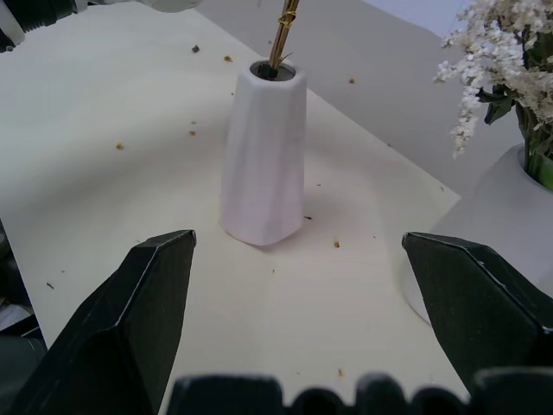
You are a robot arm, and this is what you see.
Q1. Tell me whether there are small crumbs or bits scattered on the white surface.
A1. Yes, there are.

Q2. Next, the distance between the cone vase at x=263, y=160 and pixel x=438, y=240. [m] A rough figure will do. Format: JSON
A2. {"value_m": 0.17}

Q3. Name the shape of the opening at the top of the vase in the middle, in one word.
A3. Round

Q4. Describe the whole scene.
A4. A pale, faceted vase holding thin brown sticks stands on a white surface dotted with small brown bits. To the right is a wider white container with white flowers and green leaves. Dark gripper jaws reach in from the lower left and right.

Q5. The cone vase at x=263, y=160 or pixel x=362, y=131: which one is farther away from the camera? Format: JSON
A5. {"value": "pixel x=362, y=131"}

